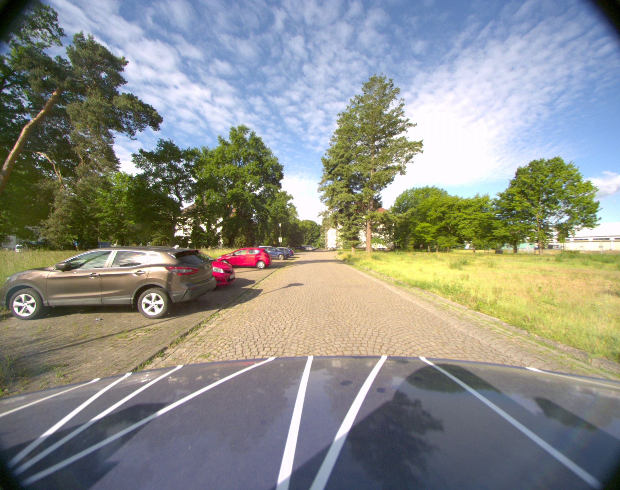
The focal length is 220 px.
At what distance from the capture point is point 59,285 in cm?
461

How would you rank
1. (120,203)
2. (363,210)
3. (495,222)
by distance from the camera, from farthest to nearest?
(120,203) → (363,210) → (495,222)

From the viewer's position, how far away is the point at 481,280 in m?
9.69

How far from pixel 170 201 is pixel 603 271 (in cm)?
4082

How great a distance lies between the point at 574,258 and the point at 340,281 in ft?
78.1

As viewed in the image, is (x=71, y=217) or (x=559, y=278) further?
(x=71, y=217)

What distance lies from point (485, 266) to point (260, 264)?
16656 mm

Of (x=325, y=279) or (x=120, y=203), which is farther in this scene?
(x=120, y=203)

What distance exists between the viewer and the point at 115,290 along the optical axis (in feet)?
15.0

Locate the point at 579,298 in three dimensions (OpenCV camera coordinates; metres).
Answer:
(8.19, 1.57, 6.64)

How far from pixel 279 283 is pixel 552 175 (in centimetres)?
3475

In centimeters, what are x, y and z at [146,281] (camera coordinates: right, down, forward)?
(-350, 73, 463)

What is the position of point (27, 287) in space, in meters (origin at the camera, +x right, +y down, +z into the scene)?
(-5.86, 0.84, 4.50)

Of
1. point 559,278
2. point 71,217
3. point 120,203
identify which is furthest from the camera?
point 120,203

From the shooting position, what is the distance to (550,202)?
2371 cm

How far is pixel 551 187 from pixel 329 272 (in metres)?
27.0

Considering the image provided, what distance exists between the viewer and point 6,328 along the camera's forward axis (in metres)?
4.56

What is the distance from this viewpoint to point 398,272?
11658 mm

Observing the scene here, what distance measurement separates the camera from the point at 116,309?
181 inches

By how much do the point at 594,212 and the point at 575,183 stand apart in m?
5.34

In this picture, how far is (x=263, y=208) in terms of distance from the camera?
43285mm

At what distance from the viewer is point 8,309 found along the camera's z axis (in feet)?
14.9
